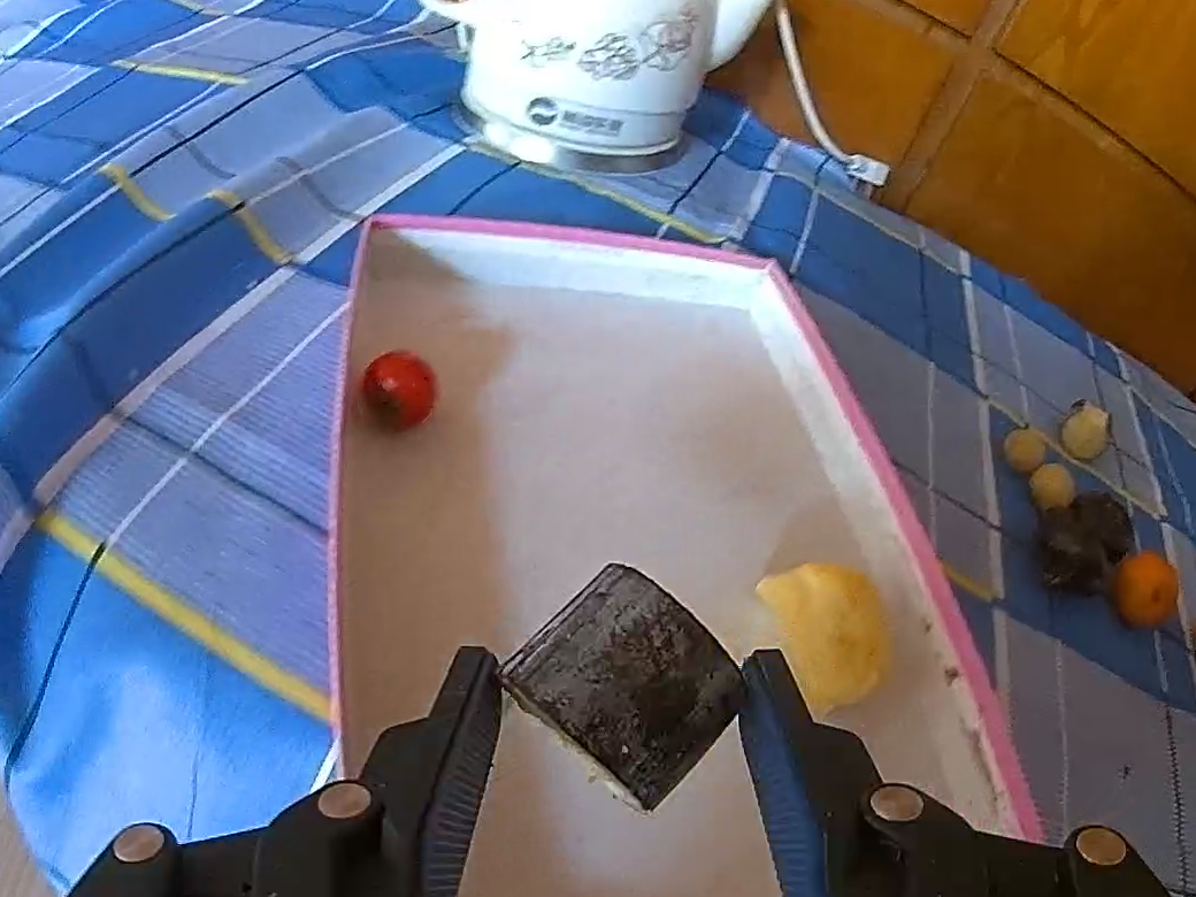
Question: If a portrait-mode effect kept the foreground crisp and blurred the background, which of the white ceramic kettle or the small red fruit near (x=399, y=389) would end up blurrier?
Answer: the white ceramic kettle

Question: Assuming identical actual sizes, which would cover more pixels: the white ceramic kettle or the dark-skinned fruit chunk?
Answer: the dark-skinned fruit chunk

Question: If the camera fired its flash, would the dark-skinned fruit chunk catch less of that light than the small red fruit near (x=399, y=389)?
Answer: no

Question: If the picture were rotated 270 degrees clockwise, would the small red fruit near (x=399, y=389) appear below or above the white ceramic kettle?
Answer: below

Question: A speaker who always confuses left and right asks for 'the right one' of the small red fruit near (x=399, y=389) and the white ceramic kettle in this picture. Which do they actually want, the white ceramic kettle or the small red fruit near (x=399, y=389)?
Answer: the small red fruit

